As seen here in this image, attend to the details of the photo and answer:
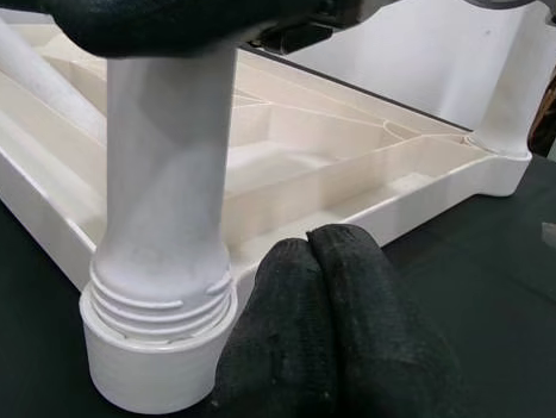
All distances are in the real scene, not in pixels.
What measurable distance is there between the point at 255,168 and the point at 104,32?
0.30 m

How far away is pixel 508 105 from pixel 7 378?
395mm

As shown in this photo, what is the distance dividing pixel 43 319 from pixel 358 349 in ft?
0.62

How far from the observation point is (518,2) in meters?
0.20

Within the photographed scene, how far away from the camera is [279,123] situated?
0.43 metres

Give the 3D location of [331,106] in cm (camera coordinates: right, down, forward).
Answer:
(4.9, -9.4, 44.3)

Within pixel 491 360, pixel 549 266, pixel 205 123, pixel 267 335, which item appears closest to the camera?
pixel 267 335

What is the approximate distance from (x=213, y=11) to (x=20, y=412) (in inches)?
6.27

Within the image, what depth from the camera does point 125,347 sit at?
158 mm

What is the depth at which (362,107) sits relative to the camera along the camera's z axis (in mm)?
436

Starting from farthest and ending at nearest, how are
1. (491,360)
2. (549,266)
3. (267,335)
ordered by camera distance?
1. (549,266)
2. (491,360)
3. (267,335)

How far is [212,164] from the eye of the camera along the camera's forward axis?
0.14 meters

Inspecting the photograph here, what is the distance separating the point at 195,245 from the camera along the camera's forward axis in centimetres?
15.4

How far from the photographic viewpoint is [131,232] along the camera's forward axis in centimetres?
14.7

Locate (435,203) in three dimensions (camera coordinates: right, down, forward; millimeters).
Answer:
(109, -4, 337)

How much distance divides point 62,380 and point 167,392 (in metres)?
0.05

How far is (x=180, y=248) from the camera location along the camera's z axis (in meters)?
0.15

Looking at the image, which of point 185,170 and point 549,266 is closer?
point 185,170

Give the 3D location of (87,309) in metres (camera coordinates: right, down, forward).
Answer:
(-0.064, 0.034, 0.164)

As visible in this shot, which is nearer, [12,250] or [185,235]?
[185,235]

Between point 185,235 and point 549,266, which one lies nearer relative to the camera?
point 185,235

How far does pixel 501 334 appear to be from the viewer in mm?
255

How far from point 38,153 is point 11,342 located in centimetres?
16.5
